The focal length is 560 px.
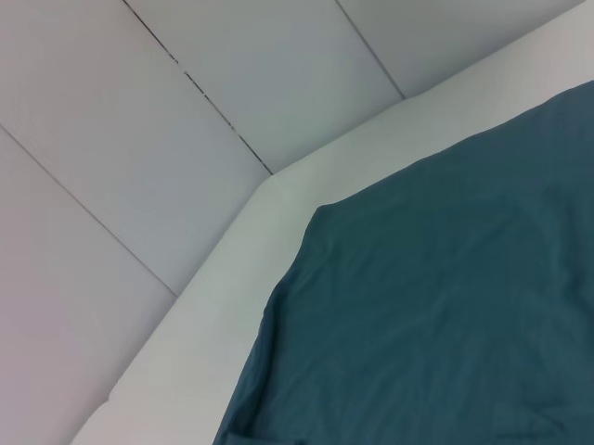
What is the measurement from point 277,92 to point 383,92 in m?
0.210

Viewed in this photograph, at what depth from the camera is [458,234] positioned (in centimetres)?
53.1

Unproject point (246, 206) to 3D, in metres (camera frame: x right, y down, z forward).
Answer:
(-0.117, -0.041, 1.174)

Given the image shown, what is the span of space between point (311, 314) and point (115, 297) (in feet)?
1.537

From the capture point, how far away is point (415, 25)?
88.3cm

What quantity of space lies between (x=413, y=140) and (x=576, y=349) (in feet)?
1.651

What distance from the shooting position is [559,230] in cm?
43.7

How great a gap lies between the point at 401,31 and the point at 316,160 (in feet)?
0.939

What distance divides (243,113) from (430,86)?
38.9 centimetres

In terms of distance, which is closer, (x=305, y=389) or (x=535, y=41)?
(x=305, y=389)

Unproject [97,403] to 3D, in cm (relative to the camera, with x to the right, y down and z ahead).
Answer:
(-31.8, 27.8, 88.6)

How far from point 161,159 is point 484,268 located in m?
0.750

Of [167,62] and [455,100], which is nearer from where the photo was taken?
[455,100]

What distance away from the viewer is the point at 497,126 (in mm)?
642

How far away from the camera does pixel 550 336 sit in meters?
0.363

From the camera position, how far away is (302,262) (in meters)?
0.731

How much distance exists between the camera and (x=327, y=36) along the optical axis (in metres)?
0.953

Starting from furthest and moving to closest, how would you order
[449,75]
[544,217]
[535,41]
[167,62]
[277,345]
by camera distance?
[167,62] → [449,75] → [535,41] → [277,345] → [544,217]

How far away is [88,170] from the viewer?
37.99 inches

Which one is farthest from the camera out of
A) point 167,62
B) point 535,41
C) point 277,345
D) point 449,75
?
point 167,62

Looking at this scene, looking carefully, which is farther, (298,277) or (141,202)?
(141,202)

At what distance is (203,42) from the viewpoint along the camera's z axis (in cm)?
106.3

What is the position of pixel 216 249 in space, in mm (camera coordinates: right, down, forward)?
(-165, 47, 1083)
